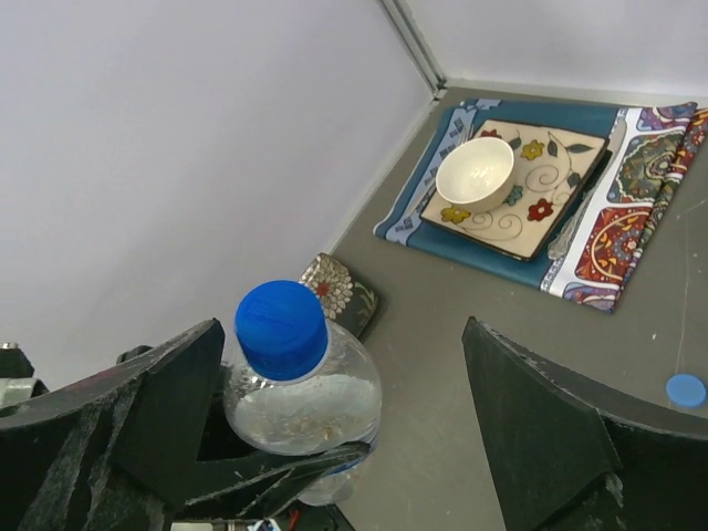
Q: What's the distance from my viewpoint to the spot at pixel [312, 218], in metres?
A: 0.857 metres.
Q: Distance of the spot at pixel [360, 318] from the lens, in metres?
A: 0.698 metres.
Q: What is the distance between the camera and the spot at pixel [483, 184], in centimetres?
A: 64.6 centimetres.
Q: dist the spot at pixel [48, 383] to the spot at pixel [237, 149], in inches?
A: 18.6 inches.
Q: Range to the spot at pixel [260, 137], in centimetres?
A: 73.1 centimetres.
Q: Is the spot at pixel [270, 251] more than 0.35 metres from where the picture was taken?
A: Yes.
